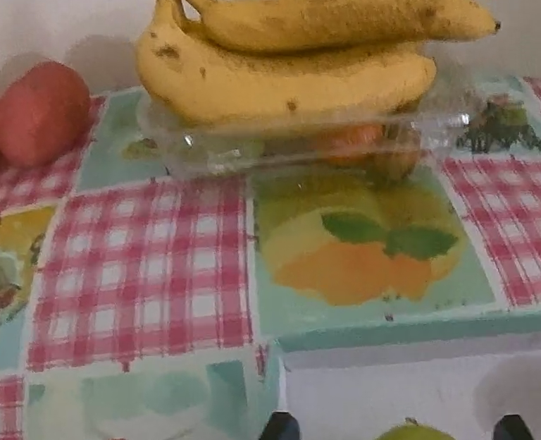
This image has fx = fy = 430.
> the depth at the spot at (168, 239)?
23.8 centimeters
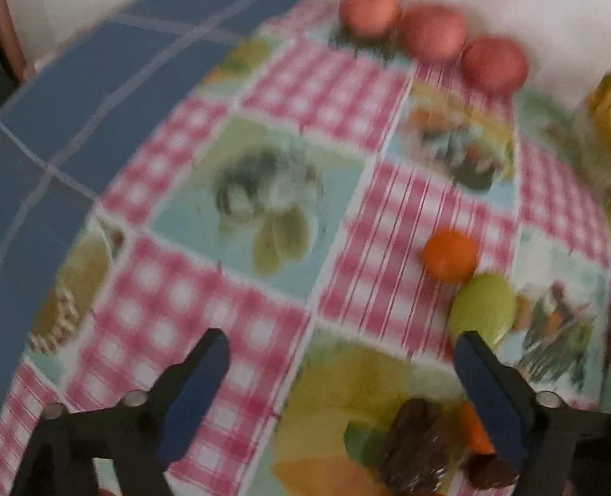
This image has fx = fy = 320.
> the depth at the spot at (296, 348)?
17.7 centimeters
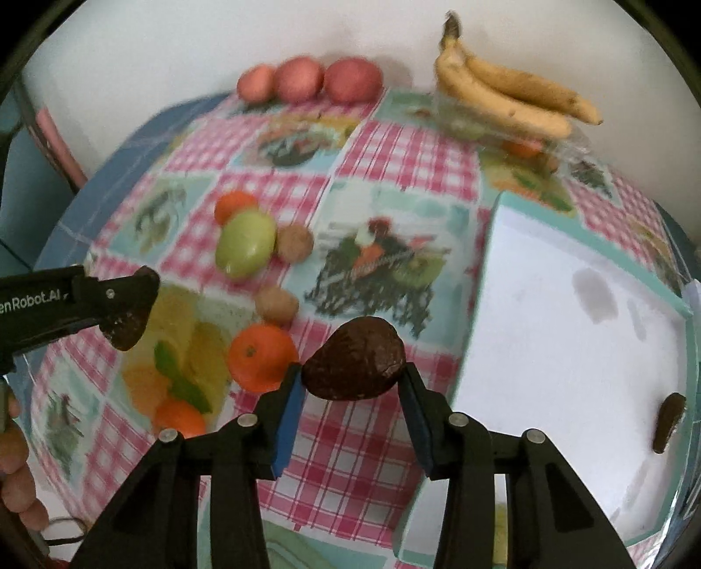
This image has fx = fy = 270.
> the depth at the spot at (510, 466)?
6.0 centimeters
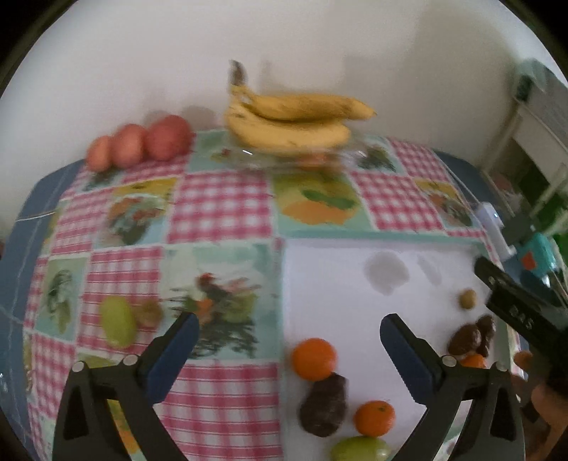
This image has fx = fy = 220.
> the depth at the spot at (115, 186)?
26.7 centimeters
